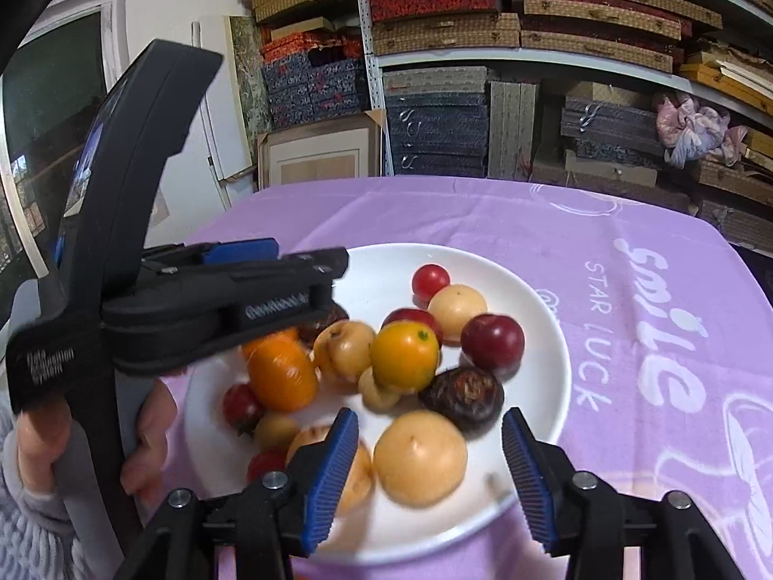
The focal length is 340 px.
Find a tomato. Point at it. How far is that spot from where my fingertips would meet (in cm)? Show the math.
Where the fingertips would meet: at (431, 425), depth: about 12.9 cm
Tomato: at (429, 277), depth: about 26.0 cm
Forward = object depth - fingertip depth = 26.0 - 12.9 = 13.1 cm
Right of the fingertips: about 0.0 cm
Down from the fingertips: about -8.0 cm
Distance = sqrt(forward^2 + right^2 + down^2) = sqrt(13.1^2 + 0.0^2 + (-8.0)^2) = 15.3 cm
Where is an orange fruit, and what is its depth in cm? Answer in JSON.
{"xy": [284, 381], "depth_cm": 18.1}
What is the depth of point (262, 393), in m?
0.180
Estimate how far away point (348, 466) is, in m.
0.107
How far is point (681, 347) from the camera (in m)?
0.227
